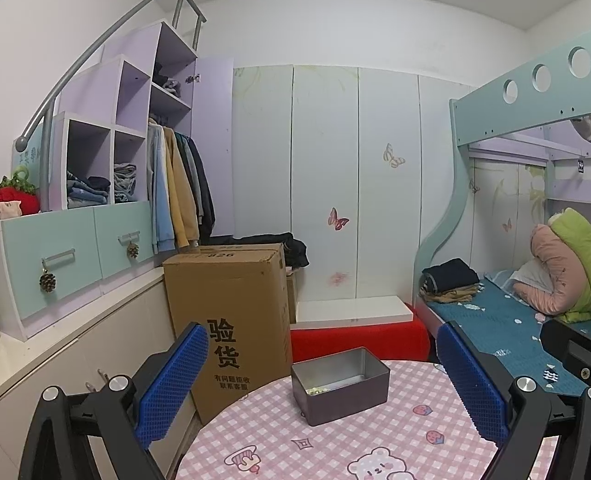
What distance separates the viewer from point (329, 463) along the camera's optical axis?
0.295m

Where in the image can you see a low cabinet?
[47,350]

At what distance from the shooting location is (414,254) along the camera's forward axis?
1.692m

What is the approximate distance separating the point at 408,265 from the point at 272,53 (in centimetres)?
162.2

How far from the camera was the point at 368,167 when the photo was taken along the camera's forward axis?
1.627 metres

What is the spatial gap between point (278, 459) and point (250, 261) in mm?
720

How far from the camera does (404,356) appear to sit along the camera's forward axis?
4.637 feet

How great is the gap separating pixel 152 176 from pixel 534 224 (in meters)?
2.449

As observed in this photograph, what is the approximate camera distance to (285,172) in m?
1.653

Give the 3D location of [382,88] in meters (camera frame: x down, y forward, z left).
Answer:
(-0.956, 1.544, -0.518)

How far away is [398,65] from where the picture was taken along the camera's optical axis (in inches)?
59.75

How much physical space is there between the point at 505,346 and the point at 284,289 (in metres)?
0.995

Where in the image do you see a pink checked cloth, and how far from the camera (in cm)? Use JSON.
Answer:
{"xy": [324, 466], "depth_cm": 29.0}

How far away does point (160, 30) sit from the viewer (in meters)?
1.031

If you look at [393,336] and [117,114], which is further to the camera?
[393,336]

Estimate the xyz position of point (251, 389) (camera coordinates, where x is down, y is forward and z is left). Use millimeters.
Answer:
(621, 1073, 196)

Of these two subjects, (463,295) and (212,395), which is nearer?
(212,395)

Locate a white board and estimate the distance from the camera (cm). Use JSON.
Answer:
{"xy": [354, 311], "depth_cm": 153.5}

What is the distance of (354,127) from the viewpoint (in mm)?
1594

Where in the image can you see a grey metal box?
(341, 385)

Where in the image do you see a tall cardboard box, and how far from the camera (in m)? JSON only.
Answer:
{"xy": [231, 318], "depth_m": 1.022}

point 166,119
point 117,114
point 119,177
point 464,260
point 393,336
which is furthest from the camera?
point 464,260

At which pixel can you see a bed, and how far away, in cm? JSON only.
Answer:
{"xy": [508, 327], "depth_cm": 102.6}
